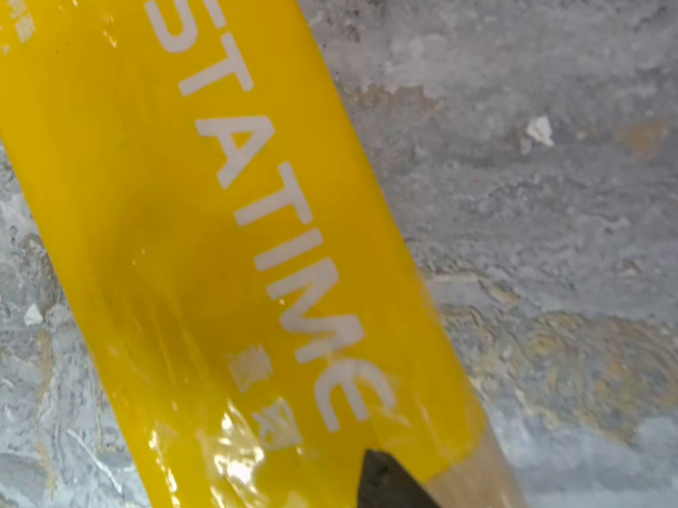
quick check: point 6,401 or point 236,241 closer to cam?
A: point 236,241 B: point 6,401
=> A
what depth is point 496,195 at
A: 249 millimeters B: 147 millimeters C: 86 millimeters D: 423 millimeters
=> B
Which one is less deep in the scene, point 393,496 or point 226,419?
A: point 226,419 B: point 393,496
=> B
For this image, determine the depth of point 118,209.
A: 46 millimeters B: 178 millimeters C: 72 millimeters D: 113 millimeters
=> D
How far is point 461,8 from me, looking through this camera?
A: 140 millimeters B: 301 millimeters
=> A
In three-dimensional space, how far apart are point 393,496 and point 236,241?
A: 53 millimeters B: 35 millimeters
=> A
